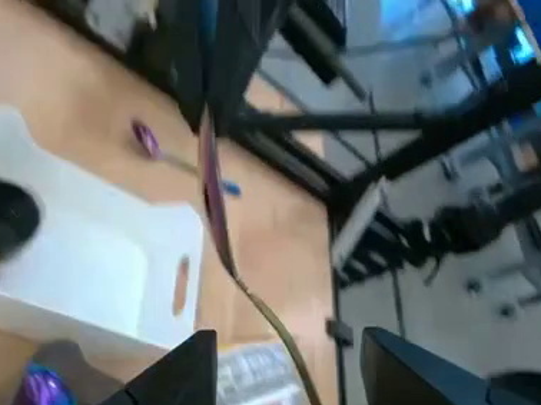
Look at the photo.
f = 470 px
Question: Give the fingertip-relative position of the iridescent spoon at (148, 142), gripper frame.
Answer: Looks like 11.6 cm to the left, 0.6 cm up and 42.8 cm forward.

